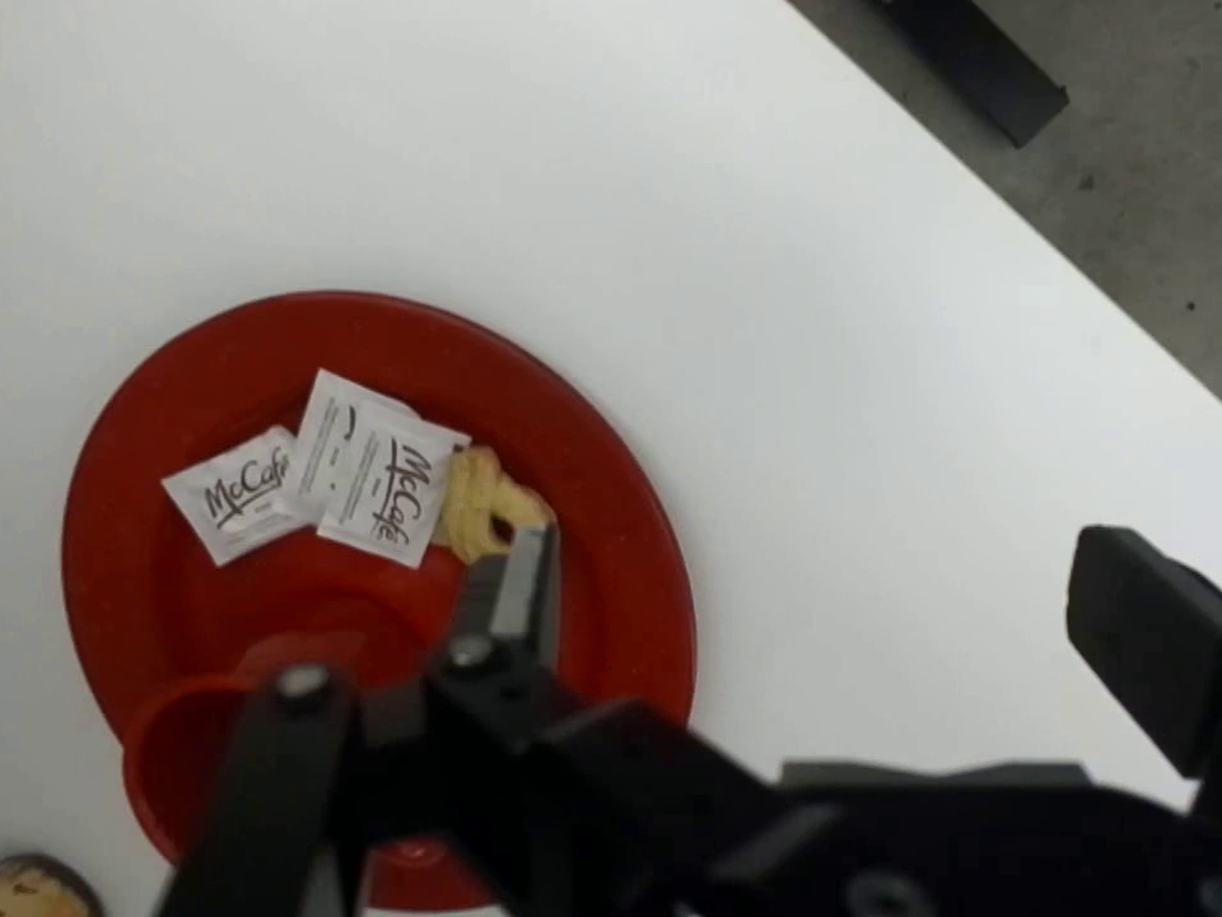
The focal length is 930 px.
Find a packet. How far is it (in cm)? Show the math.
Location: (228, 488)
Endpoints: (224, 453), (266, 541)
Span in pixels = √((266 - 224)² + (541 - 453)²) = 98 px
Real span ≈ 4.0 cm
Depth = focal length × real span / span in pixels = 930 × 4.0 / 98 = 38.0 cm
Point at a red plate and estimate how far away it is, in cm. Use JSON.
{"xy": [171, 613], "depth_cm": 39.7}
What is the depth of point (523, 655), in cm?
11.7
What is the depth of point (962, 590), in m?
0.343
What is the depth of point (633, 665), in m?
0.367
